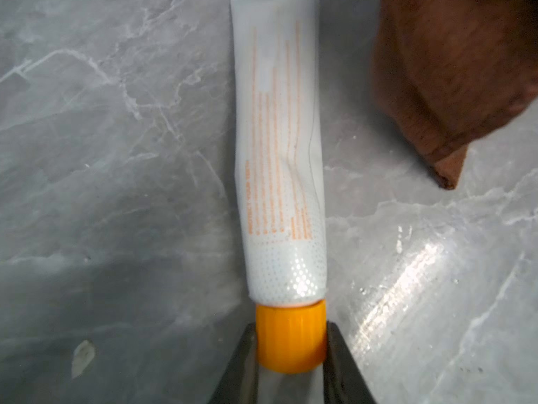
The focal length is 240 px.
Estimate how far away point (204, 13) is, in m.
0.133
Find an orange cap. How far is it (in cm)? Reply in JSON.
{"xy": [290, 340], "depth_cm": 8.4}
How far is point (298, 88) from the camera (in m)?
0.117
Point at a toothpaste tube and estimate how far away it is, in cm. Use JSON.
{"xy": [280, 154], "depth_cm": 10.3}
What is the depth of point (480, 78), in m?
0.069
